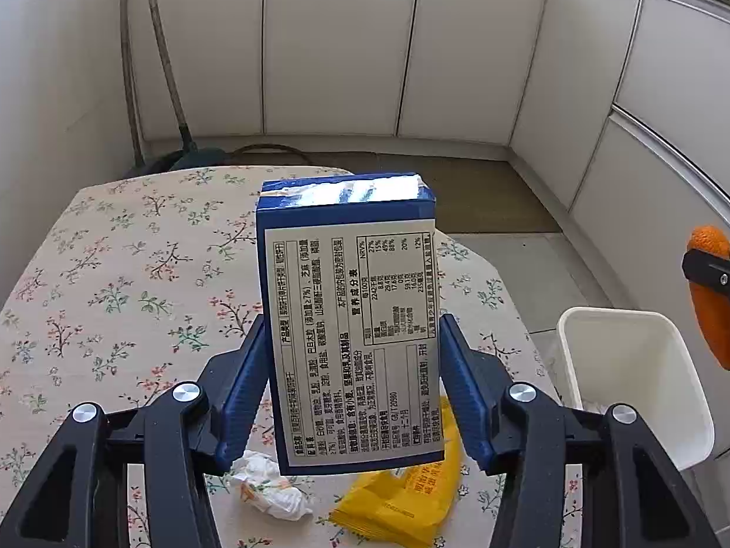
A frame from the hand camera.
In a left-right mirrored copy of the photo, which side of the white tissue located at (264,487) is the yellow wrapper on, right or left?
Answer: left
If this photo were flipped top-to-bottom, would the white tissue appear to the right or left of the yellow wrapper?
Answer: left
